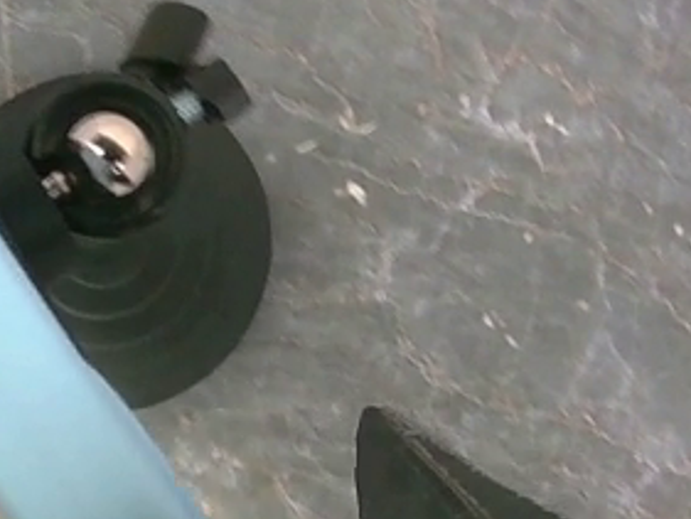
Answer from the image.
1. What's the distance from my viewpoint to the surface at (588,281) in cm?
36 centimeters
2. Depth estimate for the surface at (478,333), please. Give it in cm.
35 centimeters
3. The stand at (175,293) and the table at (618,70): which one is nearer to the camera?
the stand
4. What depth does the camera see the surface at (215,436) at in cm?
32 centimeters
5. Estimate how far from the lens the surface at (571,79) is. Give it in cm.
36 centimeters
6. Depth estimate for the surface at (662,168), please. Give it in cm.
37 centimeters
